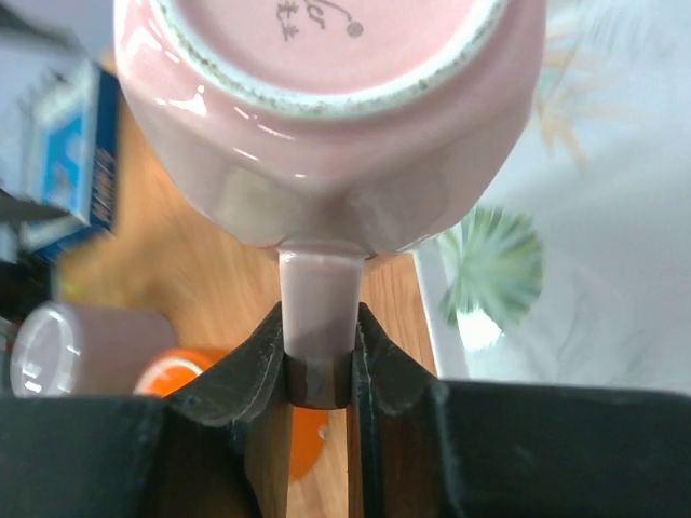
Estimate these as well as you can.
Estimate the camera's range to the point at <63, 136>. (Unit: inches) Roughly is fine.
19in
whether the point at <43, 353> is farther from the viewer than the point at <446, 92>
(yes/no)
Yes
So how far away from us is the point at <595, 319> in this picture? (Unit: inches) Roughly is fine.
9in
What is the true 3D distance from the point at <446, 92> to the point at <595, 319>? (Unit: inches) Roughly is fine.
8in
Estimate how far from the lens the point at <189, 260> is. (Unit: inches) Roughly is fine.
15in
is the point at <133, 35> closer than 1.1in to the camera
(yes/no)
No
